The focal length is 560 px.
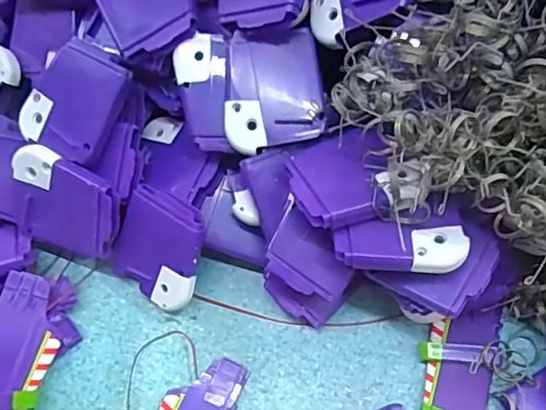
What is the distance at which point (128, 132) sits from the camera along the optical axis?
1.050 feet

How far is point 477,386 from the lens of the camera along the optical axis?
0.29 meters

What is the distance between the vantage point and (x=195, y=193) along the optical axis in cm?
31.8

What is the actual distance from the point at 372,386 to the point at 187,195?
0.488ft

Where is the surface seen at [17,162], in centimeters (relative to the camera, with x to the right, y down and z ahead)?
(-13.8, -2.1, 32.1)

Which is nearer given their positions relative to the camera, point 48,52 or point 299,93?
point 299,93

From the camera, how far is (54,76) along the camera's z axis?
329mm

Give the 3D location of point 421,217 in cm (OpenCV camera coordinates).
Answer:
(6.9, 0.6, 25.5)

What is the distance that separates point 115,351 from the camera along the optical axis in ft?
1.05

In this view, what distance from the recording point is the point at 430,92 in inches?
10.25

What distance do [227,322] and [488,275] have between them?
15.0cm

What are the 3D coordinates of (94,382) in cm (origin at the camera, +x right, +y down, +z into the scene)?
(-10.1, 10.1, 31.5)

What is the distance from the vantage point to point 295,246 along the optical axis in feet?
0.94

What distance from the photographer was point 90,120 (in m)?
0.31

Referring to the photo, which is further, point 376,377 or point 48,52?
point 48,52

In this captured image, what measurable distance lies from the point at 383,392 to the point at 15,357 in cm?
20.3

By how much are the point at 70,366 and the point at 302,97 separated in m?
0.20

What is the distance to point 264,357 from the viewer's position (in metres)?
0.31

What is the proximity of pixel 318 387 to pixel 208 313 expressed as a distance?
0.257 ft

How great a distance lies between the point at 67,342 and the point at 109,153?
4.29 inches
